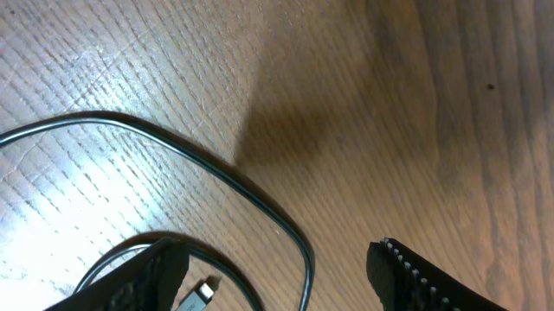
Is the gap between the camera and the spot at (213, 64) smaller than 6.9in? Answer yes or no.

yes

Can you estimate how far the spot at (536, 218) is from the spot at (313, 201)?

5.0in

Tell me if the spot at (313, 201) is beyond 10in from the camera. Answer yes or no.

no

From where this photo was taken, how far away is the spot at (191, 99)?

4.5in

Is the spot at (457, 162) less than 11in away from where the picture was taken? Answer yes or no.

yes

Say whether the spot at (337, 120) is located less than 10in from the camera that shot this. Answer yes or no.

yes

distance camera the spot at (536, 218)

6.1in

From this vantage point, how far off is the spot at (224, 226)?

5.4in

